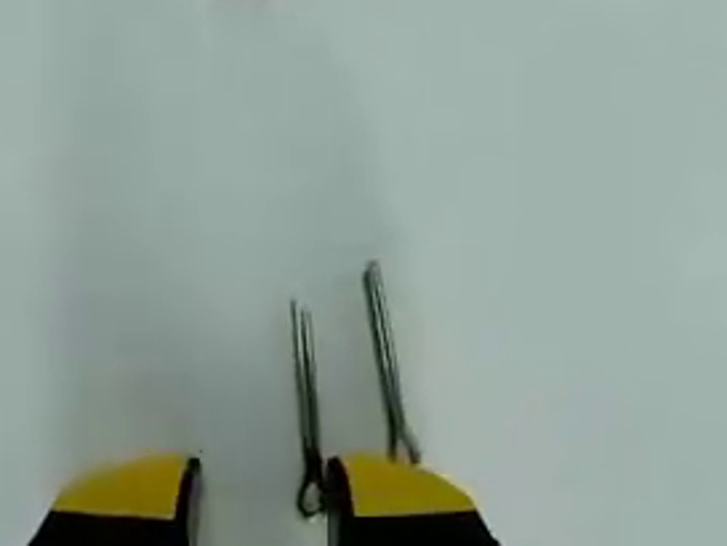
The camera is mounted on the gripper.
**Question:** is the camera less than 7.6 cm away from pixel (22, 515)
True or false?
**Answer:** False.

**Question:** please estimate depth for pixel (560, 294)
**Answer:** It's roughly 15.1 cm from the lens.

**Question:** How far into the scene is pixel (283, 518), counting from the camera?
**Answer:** Approximately 12.5 cm.

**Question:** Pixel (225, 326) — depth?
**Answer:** The depth is 13.2 cm.

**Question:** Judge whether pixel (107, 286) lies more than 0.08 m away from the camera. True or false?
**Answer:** True.

